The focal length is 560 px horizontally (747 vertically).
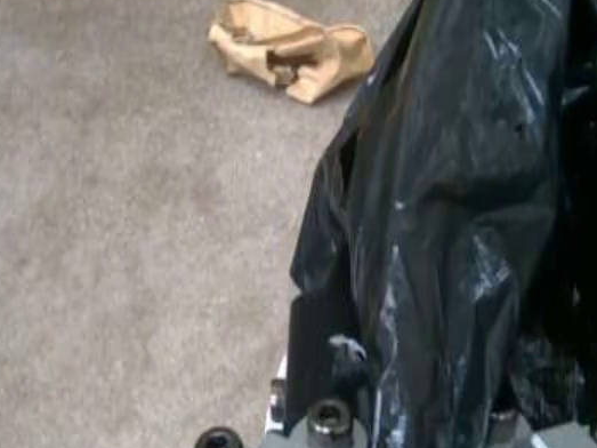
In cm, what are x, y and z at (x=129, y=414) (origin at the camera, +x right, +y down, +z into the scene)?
(-14.4, 12.2, 46.7)

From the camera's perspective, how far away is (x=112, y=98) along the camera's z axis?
2.216 ft

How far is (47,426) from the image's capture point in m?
0.47

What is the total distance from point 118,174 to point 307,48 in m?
0.23

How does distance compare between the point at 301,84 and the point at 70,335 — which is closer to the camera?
the point at 70,335

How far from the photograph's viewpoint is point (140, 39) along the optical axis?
730mm

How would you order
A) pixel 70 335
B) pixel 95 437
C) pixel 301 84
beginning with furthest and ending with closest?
1. pixel 301 84
2. pixel 70 335
3. pixel 95 437

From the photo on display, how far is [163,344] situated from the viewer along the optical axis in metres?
0.50

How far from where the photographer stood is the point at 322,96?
2.095 feet

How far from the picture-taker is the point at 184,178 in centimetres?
59.9

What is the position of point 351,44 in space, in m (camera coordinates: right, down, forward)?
(0.058, -0.147, 0.617)

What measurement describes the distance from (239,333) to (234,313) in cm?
1.7

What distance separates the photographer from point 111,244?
56.3 centimetres

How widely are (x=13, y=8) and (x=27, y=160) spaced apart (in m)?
0.25

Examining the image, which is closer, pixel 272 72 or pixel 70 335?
pixel 70 335

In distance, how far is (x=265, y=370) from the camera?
0.48m

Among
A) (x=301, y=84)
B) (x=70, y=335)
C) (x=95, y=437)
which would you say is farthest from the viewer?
(x=301, y=84)

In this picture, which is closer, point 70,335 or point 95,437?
point 95,437

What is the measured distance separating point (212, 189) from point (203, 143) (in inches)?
2.16

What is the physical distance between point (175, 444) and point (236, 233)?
0.558 feet

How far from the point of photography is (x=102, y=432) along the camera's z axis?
0.46m

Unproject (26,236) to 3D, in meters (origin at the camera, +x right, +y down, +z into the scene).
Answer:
(-0.285, 0.010, 0.579)

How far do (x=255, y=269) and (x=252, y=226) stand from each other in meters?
0.04
